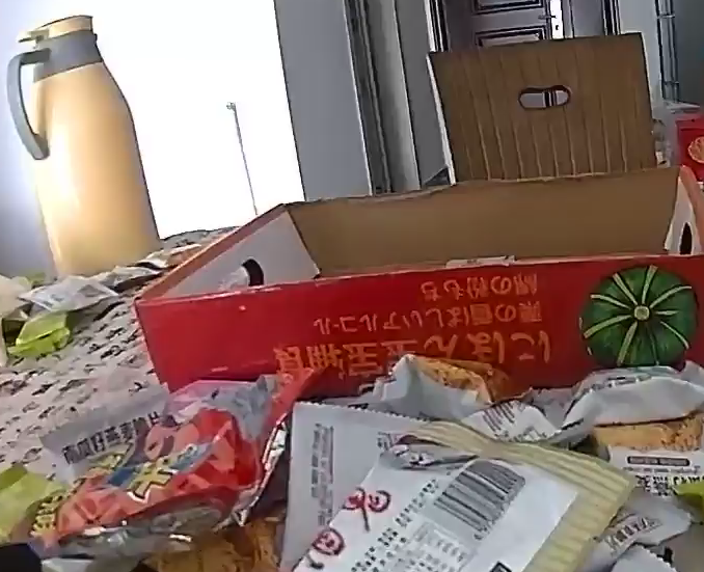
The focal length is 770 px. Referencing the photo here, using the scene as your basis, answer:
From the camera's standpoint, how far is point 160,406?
34.5cm

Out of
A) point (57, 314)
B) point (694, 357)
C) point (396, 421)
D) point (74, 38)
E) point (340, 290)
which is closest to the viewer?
point (396, 421)

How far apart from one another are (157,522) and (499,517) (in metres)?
0.11

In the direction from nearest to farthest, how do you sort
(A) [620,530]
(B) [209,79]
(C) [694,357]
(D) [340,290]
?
(A) [620,530]
(C) [694,357]
(D) [340,290]
(B) [209,79]

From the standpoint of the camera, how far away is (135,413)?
1.113 feet

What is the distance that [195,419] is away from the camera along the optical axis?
0.994 feet

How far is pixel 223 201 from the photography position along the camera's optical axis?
10.599ft

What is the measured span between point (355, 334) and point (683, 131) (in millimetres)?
1855

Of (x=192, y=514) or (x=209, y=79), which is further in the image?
(x=209, y=79)

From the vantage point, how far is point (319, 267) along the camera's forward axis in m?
0.66

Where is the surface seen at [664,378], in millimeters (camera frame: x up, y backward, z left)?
(-38, -308, -132)

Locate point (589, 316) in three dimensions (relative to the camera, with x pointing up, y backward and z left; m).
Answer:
(-0.014, -0.364, -0.115)

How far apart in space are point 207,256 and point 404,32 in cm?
411.2

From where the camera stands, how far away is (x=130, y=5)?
10.090 feet

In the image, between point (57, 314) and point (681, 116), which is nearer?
point (57, 314)

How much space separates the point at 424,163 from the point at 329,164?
1.28 metres

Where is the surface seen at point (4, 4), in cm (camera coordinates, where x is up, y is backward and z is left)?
(137.3, -326.9, 170.9)

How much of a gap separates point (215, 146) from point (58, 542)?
3045 mm

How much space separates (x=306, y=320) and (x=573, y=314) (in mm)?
141

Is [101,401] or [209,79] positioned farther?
[209,79]

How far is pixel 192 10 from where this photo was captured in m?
3.00

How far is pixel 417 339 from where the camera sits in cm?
39.9

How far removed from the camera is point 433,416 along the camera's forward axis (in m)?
0.36
